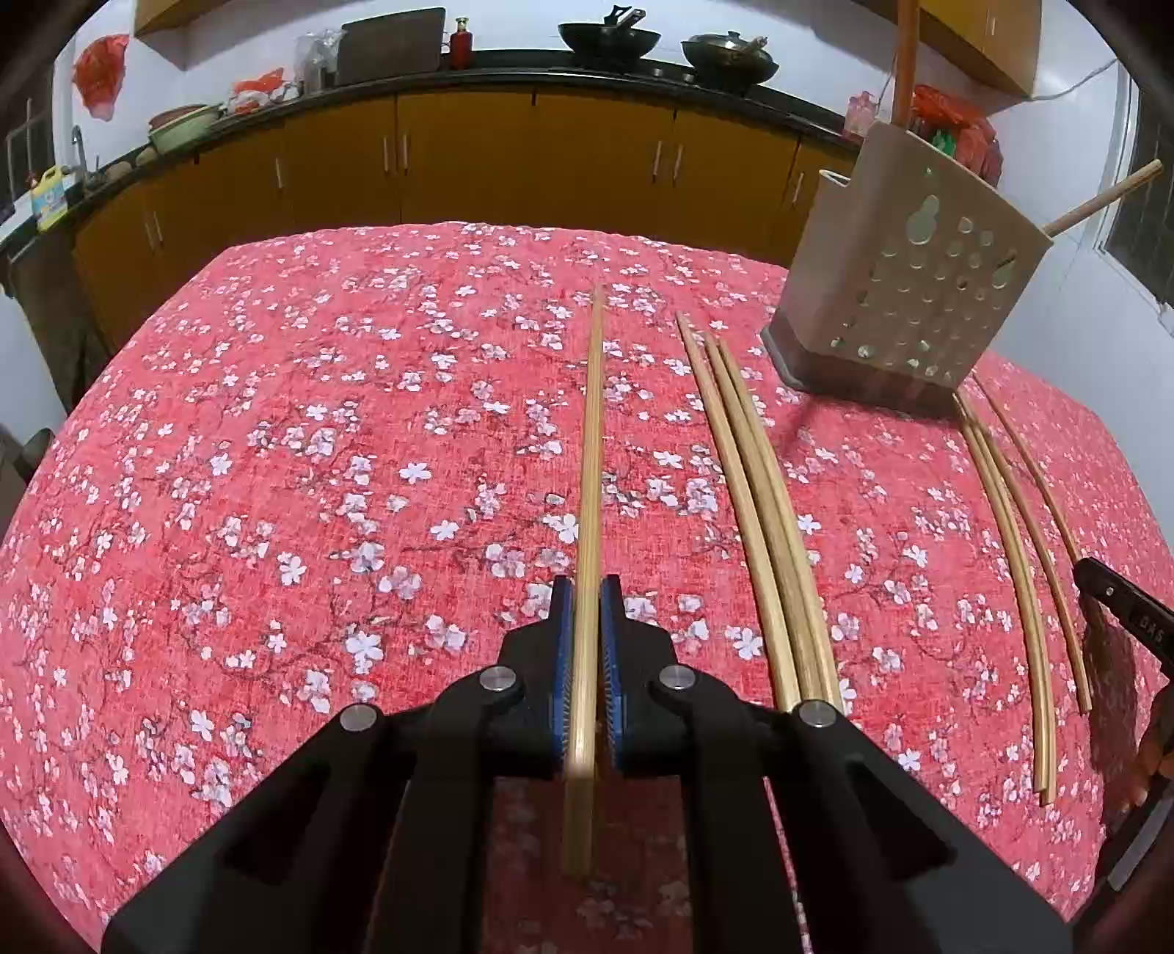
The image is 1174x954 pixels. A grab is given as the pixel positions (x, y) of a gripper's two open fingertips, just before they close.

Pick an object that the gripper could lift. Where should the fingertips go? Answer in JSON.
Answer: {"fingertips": [[551, 482], [625, 493]]}

